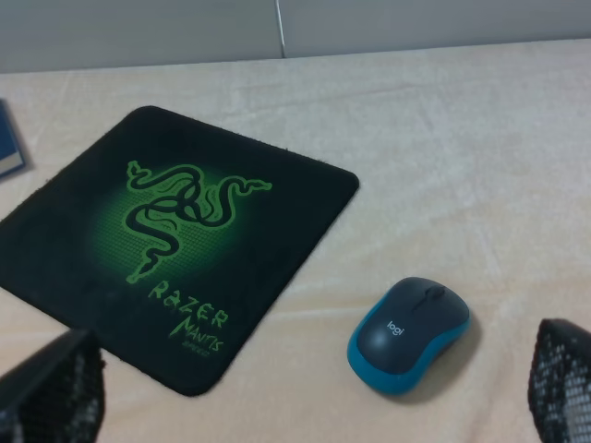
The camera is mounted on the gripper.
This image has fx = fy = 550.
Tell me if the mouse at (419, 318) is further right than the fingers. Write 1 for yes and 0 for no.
1
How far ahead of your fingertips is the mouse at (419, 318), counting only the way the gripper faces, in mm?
About 223 millimeters.
